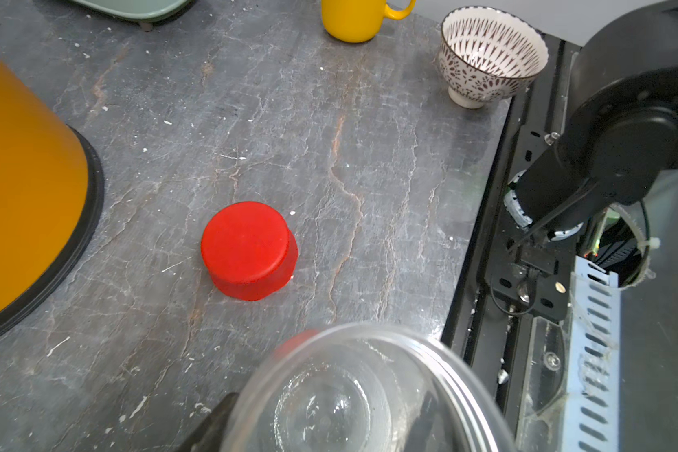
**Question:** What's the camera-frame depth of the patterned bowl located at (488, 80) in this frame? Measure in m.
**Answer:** 0.265

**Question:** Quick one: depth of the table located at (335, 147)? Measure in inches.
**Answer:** 11.3

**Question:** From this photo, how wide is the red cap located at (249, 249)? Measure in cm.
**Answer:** 6.4

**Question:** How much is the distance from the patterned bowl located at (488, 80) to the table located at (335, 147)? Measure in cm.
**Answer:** 16.0

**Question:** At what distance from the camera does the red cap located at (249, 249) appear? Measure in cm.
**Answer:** 20.1

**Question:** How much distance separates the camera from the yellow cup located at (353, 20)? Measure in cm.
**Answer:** 33.0

